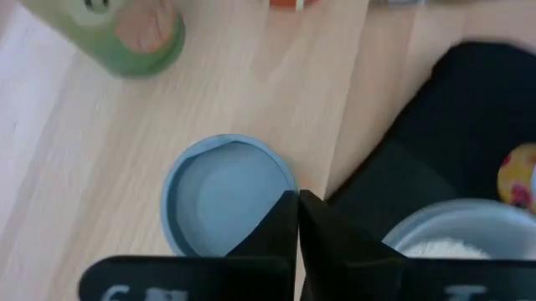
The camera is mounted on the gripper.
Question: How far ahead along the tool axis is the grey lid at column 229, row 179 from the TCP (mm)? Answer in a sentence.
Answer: The approach-axis offset between the TCP and the grey lid at column 229, row 179 is 29 mm.

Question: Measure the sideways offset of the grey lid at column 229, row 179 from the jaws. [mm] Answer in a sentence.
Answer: The lateral offset of the grey lid at column 229, row 179 from the gripper fingertips is 31 mm left.

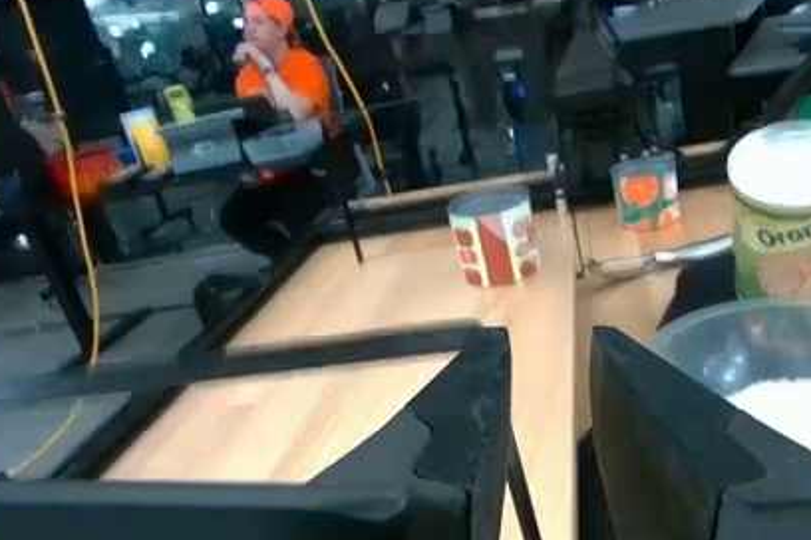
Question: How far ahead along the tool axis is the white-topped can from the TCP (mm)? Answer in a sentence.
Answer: The approach-axis offset between the TCP and the white-topped can is 230 mm.

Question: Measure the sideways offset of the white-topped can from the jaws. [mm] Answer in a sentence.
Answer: The lateral offset of the white-topped can from the gripper fingertips is 152 mm right.

